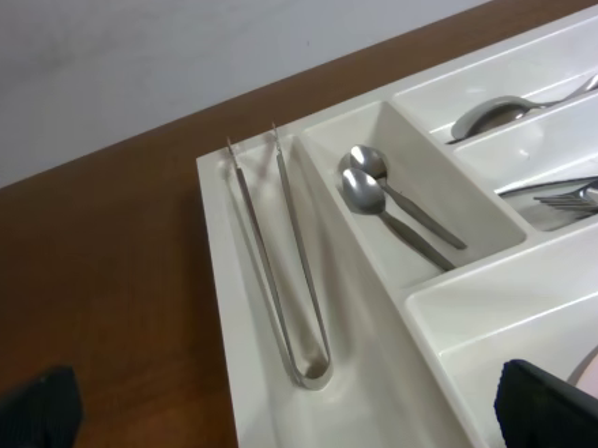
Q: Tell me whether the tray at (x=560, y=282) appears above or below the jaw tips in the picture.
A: above
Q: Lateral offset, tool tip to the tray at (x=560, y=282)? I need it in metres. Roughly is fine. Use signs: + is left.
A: -0.15
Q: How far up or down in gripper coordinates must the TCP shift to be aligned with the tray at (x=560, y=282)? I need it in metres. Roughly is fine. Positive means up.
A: -0.06
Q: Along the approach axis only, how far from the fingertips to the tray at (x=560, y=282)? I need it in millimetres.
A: 136
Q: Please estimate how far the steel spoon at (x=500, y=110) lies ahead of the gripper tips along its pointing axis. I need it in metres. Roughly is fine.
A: 0.32
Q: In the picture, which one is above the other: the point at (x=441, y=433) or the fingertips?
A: the fingertips
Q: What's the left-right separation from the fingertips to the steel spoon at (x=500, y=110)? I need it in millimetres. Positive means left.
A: -182
